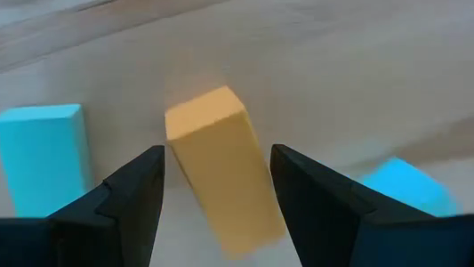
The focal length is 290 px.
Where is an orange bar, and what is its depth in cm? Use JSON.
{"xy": [220, 160], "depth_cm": 10.1}
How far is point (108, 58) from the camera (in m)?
0.116
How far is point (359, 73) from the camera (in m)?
0.133
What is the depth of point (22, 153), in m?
0.109
